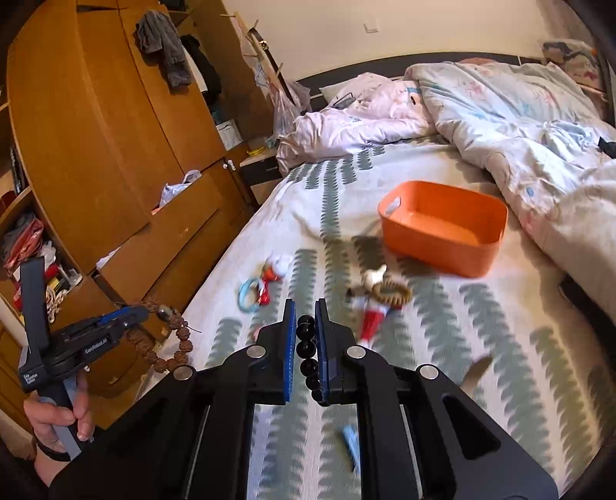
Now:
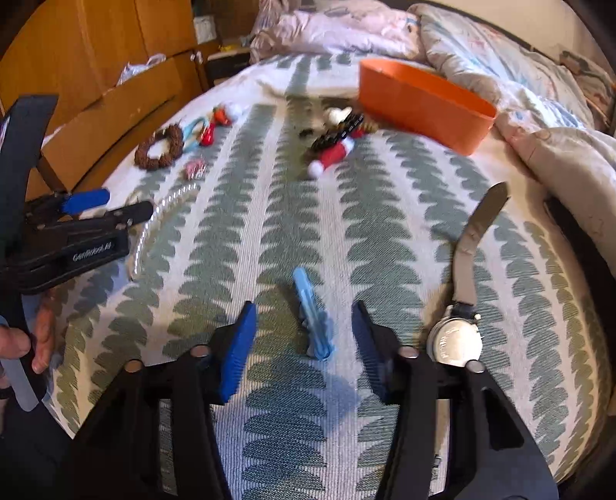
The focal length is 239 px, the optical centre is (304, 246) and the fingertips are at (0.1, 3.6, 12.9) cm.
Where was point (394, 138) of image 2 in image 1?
[417, 289]
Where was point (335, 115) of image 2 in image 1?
[371, 278]
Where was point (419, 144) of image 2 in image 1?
[439, 288]
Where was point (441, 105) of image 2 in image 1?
[455, 247]
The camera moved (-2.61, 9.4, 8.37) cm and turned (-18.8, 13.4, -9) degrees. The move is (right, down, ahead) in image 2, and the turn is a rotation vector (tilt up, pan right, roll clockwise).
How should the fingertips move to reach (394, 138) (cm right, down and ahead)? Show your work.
In image 1: (417, 289)
Lens distortion: too large to triangulate
Estimated depth ≈ 23.6 cm
Right of the camera ≈ 10.1 cm
Down from the camera ≈ -12.2 cm
Offset = (right, down, depth) − fingertips = (10.1, -12.2, 23.6) − (0.1, 3.6, 12.9) = (10.0, -15.8, 10.7) cm
Is that point where the fingertips would close? no
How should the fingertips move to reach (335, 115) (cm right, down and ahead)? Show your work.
In image 1: (371, 278)
Lens distortion: too large to triangulate
Estimated depth ≈ 24.8 cm
Right of the camera ≈ 3.7 cm
Down from the camera ≈ -15.4 cm
Offset = (right, down, depth) − fingertips = (3.7, -15.4, 24.8) − (0.1, 3.6, 12.9) = (3.6, -19.0, 11.9) cm
Is that point where the fingertips would close? no
